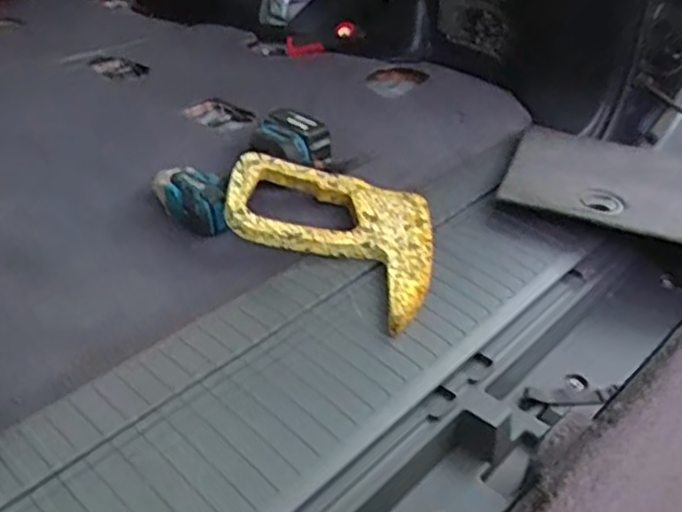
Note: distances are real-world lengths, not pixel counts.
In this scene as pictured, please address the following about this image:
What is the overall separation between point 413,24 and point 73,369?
3.088ft

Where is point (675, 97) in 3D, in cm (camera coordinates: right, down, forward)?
(53.8, -25.4, 110.7)

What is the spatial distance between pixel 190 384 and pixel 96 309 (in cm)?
17.1

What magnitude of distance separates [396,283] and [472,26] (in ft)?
2.32

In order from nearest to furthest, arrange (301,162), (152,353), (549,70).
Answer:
1. (152,353)
2. (301,162)
3. (549,70)

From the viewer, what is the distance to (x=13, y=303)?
77.5 cm

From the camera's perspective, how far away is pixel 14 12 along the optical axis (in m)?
1.71

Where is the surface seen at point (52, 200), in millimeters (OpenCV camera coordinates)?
(-390, -75, 931)

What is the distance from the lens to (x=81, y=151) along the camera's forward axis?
3.315 feet

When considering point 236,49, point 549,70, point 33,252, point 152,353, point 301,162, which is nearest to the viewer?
point 152,353

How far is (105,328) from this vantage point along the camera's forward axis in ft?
2.43

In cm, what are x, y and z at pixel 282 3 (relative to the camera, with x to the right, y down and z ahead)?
(-11.9, -51.9, 141.7)

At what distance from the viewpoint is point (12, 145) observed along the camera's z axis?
1047 millimetres

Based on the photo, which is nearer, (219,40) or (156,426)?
(156,426)

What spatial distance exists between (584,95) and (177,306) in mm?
866

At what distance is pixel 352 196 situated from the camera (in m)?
0.90

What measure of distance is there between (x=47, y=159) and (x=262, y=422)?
23.50 inches

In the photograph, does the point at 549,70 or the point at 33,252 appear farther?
the point at 549,70

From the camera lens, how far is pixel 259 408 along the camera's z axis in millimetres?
649

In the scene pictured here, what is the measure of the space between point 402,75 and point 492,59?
172 mm

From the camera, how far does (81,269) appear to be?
81.9cm

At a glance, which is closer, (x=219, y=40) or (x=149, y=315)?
(x=149, y=315)

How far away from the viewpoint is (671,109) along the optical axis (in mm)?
1125
